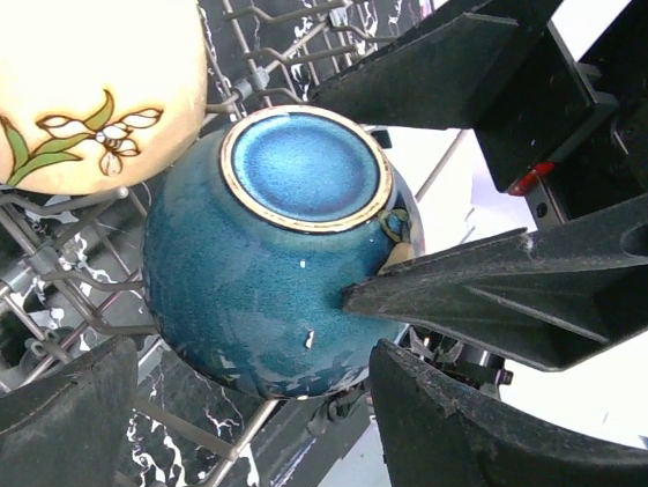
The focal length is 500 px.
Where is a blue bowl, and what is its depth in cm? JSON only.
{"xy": [273, 224], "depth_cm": 15.9}
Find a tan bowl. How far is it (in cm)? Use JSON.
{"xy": [54, 87], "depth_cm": 15.1}
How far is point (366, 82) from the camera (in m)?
0.191
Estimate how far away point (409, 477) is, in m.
0.109
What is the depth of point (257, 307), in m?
0.164
